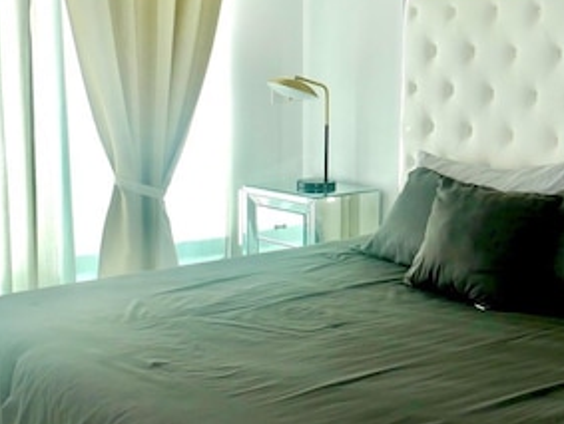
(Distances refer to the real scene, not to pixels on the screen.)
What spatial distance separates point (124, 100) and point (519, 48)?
63.5 inches

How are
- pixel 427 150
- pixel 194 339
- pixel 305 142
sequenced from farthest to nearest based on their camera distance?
pixel 305 142
pixel 427 150
pixel 194 339

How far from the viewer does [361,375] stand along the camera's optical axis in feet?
8.22

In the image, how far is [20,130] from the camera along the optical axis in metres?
4.02

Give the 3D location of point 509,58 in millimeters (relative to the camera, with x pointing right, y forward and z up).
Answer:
(849, 3777, 573)

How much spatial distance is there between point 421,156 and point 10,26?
1.68 m

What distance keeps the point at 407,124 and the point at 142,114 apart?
1116 millimetres

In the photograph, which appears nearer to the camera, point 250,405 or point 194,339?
point 250,405

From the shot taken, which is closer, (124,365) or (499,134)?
(124,365)

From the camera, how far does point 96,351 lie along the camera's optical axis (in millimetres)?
2685

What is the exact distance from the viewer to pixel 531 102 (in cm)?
373

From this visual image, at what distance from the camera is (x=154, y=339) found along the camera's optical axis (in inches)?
111

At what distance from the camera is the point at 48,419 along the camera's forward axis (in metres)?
2.50

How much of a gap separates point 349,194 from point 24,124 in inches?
55.2

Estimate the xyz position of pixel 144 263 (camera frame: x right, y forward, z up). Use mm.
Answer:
(-594, 4408, -224)

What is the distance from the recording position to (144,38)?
13.9ft

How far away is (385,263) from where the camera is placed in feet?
12.1

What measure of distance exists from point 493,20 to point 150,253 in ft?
5.74

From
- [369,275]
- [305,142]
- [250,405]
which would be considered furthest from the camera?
[305,142]

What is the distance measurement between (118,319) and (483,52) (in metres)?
1.78

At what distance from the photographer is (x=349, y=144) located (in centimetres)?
470

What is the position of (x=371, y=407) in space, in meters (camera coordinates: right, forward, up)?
(0.20, 2.29, -0.44)

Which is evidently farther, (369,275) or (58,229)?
(58,229)
